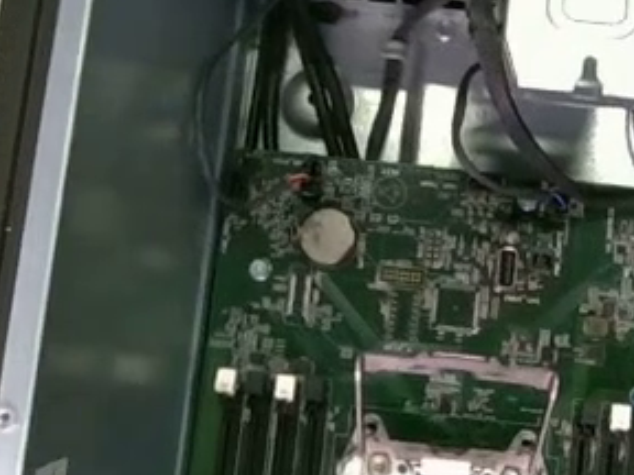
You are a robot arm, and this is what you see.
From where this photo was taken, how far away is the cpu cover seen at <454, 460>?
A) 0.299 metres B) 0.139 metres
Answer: A
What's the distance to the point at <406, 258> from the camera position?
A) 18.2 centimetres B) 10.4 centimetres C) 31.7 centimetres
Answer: C
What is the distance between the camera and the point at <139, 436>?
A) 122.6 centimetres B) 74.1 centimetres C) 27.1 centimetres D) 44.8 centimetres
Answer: C
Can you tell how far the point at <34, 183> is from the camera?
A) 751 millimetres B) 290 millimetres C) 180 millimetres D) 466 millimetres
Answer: C
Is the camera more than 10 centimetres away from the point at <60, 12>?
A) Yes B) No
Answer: A
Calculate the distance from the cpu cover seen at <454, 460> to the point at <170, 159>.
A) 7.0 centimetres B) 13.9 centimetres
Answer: B
